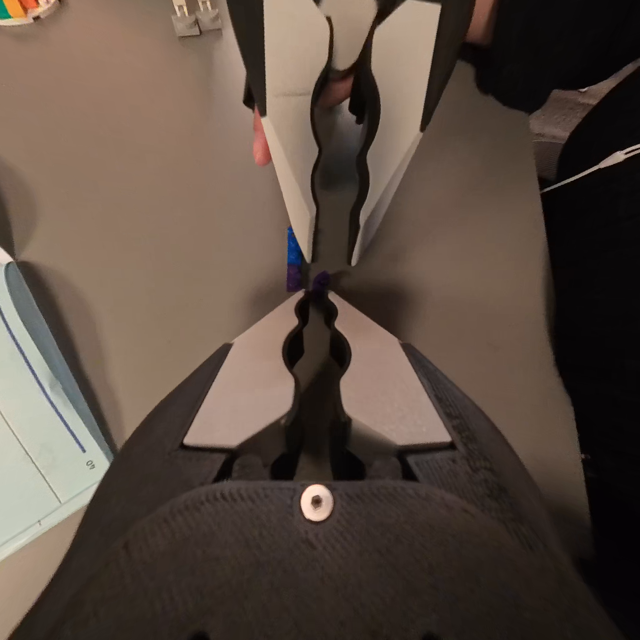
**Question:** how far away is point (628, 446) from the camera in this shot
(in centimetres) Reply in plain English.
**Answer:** Point (628, 446) appears at a camera distance of 13.2 centimetres.

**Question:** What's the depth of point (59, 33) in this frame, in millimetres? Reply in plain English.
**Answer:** From where the picture was taken, point (59, 33) is about 184 millimetres away.

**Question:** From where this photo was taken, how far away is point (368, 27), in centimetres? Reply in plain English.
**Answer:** Point (368, 27) appears at a camera distance of 11.8 centimetres.

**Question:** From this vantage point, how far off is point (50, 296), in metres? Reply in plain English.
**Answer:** The range from the camera to point (50, 296) is 0.139 metres.

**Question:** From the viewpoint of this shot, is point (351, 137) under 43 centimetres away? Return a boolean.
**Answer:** True

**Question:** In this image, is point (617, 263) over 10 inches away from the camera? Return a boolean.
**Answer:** False

